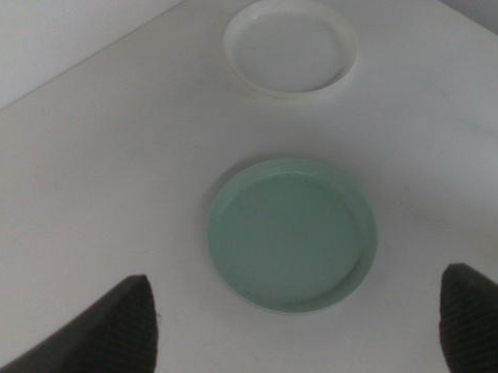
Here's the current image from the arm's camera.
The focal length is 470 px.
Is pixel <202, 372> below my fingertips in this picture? yes
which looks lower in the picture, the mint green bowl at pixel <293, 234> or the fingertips the fingertips
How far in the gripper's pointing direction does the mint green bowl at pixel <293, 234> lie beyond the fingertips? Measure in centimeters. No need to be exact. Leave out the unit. 39
